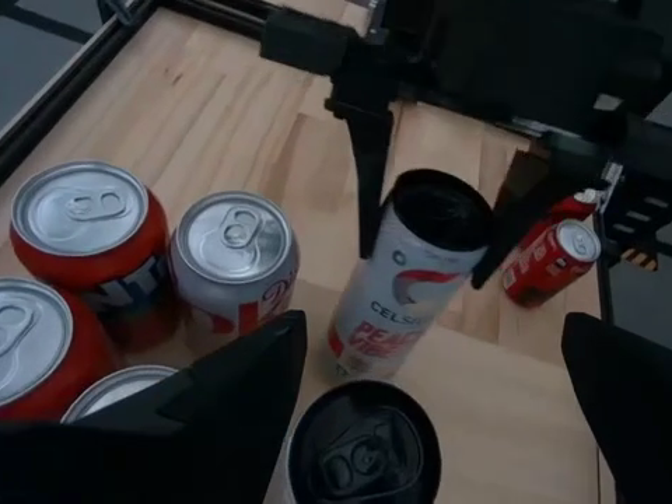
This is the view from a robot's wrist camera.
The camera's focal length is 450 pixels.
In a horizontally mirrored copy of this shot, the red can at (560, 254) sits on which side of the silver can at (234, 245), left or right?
left
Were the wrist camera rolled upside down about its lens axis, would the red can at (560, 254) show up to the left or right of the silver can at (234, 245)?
left
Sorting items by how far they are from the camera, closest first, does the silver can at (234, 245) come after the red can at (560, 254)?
no
